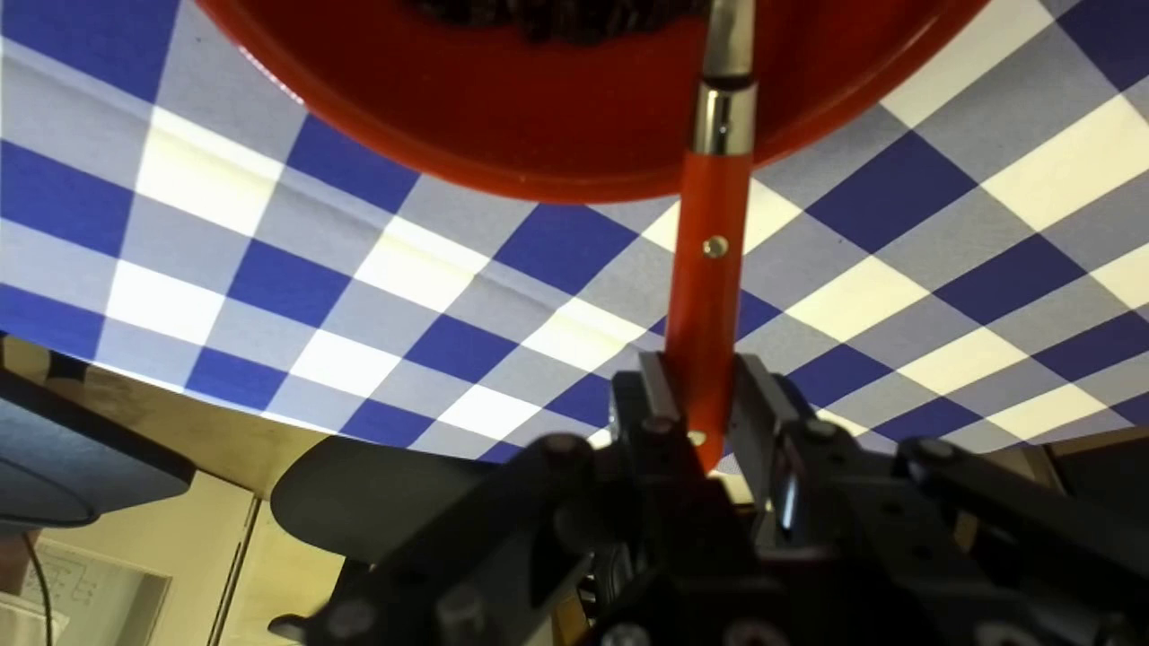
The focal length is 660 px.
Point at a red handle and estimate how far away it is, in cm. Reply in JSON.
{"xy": [715, 176], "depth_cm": 14.1}
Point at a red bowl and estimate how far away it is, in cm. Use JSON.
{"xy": [548, 122], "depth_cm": 16.7}
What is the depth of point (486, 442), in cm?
39.0
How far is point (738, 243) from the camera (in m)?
0.147
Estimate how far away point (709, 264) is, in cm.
14.7
